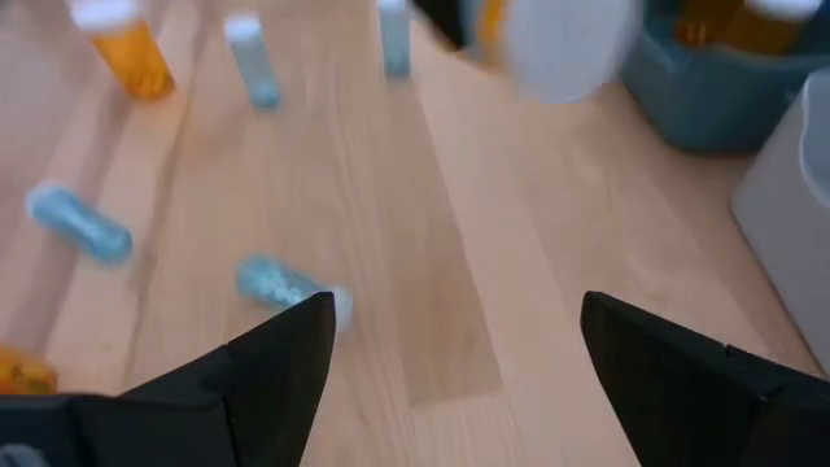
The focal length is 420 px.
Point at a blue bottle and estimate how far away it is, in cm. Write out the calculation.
Location: (59, 212)
Edge pixels: (30, 191), (127, 254)
Apparent size = √((127 − 30)² + (254 − 191)²) = 116 px
Real size ≈ 7.1 cm
Depth = focal length × real size / apparent size = 420 × 7.1 / 116 = 25.7 cm
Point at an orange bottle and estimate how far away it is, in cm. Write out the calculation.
Location: (108, 18)
Edge pixels: (105, 61), (148, 28)
Apparent size = √((148 − 105)² + (61 − 28)²) = 54 px
Real size ≈ 4.2 cm
Depth = focal length × real size / apparent size = 420 × 4.2 / 54 = 32.7 cm
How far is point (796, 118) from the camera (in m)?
0.214
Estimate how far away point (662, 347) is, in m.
0.075
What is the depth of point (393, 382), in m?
0.210
